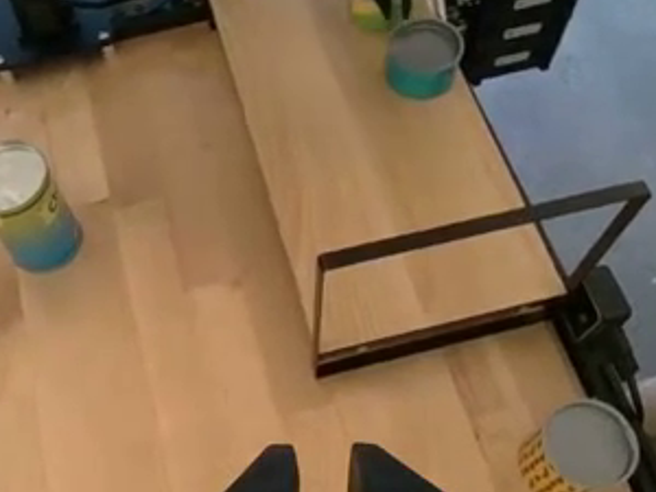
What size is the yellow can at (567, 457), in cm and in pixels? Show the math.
Real size: about 7.8 cm
Edges: (526, 478), (630, 426)
Apparent size = sqrt((630 - 526)^2 + (478 - 426)^2) = 116 px
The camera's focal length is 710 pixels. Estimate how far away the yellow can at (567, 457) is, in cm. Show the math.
Distance from the camera = focal length * real size / apparent size = 710 * 7.8 / 116 = 47.7 cm
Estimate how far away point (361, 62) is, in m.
0.647
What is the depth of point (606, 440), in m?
0.484
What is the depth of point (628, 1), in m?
1.899
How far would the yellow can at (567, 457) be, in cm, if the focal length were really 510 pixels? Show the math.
Distance from the camera = focal length * real size / apparent size = 510 * 7.8 / 116 = 34.3 cm
